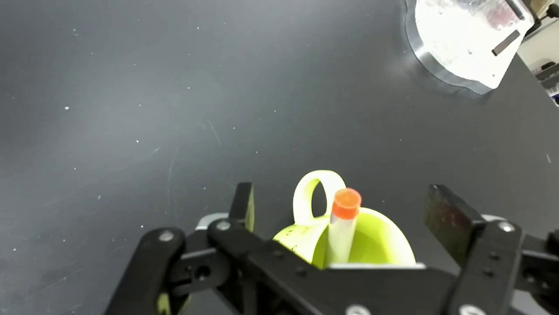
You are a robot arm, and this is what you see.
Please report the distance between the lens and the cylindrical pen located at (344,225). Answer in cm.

Its depth is about 19.2 centimeters.

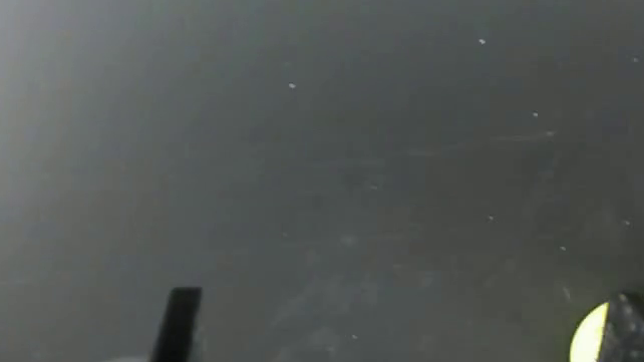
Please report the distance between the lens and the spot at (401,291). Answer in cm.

Its depth is about 49.9 centimeters.

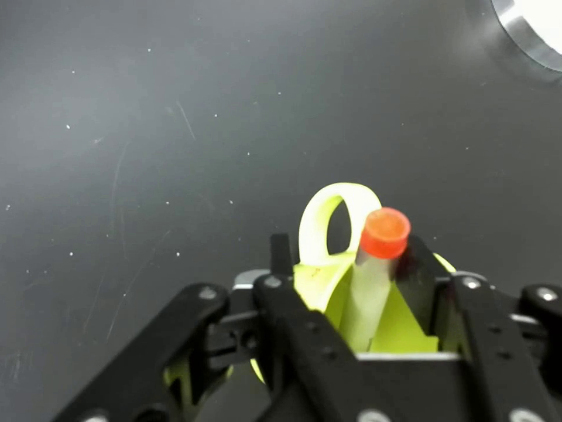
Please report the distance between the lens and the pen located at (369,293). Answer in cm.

Its depth is about 17.6 centimeters.

